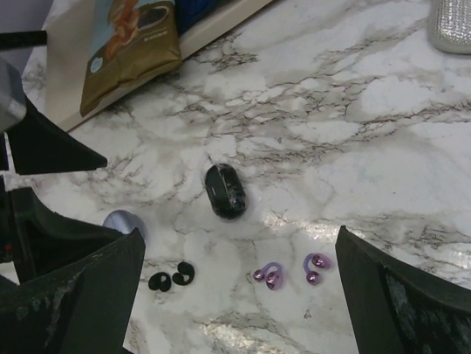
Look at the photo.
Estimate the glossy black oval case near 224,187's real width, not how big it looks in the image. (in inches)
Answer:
~1.5 inches.
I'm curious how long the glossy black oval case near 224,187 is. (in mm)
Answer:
~63 millimetres.
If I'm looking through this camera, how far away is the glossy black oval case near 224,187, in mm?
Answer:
~364 millimetres.
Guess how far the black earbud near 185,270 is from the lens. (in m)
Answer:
~0.377 metres.
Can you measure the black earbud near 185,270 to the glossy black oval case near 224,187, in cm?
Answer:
~10.2 centimetres.
